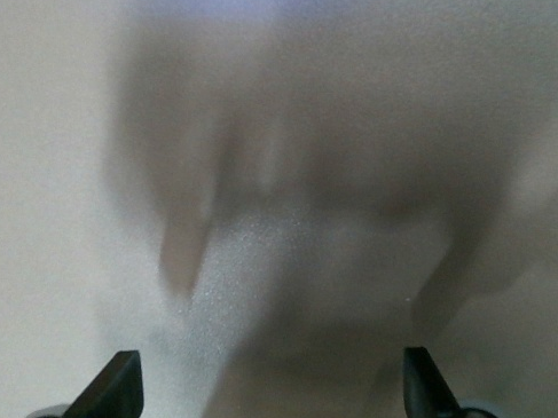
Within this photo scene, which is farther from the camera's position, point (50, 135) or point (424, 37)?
point (50, 135)

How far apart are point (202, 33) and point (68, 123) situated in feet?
0.169

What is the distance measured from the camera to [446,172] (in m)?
0.126

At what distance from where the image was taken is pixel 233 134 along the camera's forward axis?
0.429ft

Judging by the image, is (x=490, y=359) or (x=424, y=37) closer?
(x=424, y=37)

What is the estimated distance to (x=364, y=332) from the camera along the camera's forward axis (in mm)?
158

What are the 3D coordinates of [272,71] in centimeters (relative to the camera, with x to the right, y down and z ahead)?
(-0.2, -3.8, 12.0)

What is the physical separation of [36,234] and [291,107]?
102 mm

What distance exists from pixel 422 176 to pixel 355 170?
1.9cm

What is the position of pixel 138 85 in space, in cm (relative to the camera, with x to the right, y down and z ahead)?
(-4.0, -3.6, 12.8)

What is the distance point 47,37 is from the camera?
0.411 ft

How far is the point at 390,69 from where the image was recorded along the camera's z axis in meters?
0.115

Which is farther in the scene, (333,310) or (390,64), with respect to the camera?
(333,310)

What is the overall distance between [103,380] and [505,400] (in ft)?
0.461

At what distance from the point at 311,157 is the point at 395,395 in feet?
0.334

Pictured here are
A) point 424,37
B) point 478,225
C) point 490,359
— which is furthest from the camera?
point 490,359

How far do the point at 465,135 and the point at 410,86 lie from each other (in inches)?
0.83

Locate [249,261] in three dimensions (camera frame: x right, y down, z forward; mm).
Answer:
(-10, 18, 151)

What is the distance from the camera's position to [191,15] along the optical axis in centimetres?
11.6

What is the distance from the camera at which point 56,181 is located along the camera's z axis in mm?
147

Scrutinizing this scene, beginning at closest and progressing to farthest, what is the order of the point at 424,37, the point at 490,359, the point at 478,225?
the point at 424,37 < the point at 478,225 < the point at 490,359

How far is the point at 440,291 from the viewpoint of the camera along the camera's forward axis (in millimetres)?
145

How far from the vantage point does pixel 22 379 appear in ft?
0.645
